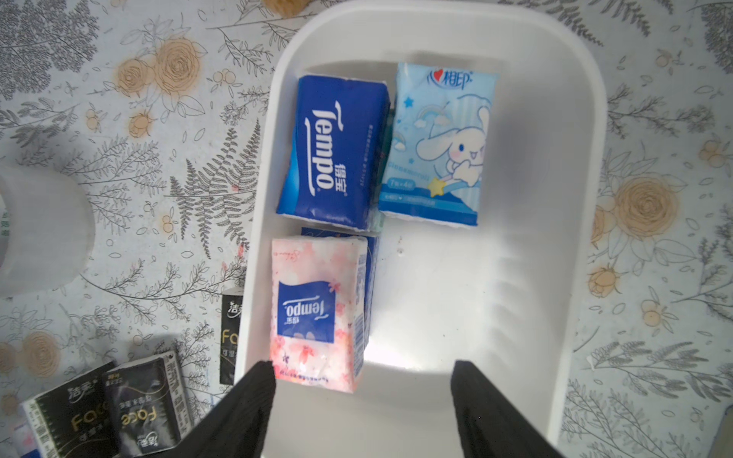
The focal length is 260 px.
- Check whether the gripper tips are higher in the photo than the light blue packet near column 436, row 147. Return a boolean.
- False
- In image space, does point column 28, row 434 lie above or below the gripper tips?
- Below
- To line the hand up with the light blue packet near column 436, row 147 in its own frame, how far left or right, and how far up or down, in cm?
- Right by 3.5 cm; up by 6.5 cm
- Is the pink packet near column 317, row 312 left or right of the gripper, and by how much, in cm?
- Left by 2.5 cm
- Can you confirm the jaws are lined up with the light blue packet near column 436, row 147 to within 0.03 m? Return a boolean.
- False
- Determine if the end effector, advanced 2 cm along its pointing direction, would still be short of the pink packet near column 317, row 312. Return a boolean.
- True
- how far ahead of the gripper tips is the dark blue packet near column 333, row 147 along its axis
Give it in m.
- 0.073 m
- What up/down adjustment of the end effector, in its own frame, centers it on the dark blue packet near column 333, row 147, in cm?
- Up by 6.4 cm
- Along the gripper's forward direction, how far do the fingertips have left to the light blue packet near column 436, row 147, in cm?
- 6.8 cm
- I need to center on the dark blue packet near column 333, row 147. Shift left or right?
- Left
